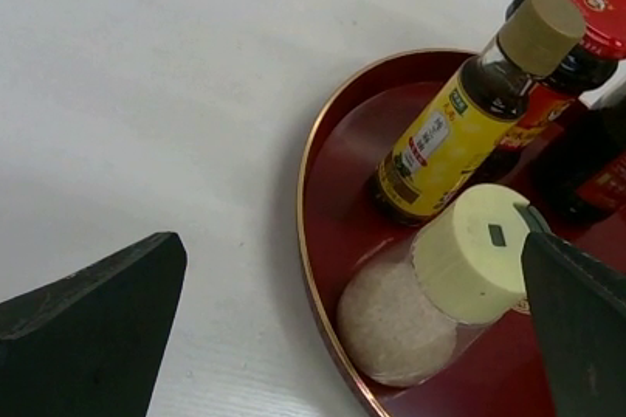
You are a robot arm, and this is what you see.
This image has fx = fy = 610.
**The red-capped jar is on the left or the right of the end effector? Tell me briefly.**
Looks like right.

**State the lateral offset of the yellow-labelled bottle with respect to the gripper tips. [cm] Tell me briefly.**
About 5.4 centimeters to the right.

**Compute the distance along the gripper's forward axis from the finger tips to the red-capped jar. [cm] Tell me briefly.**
The red-capped jar: 16.4 centimeters.

